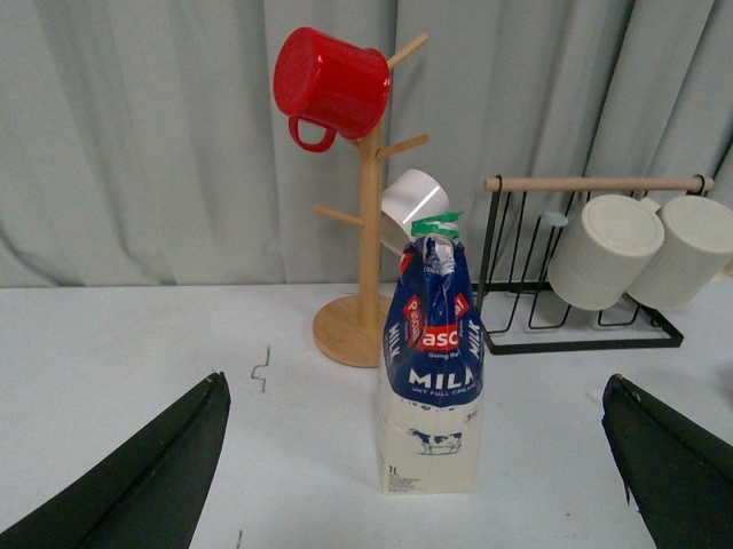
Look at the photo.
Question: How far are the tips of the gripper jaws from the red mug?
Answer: approx. 286 mm

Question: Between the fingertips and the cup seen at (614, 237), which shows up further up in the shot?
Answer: the cup seen at (614, 237)

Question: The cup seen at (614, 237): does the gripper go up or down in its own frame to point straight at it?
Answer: down

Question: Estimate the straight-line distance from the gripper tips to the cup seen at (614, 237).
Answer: approx. 380 mm

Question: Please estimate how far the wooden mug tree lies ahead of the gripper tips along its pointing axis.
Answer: approx. 345 mm

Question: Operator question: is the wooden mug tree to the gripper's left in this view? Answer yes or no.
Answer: yes

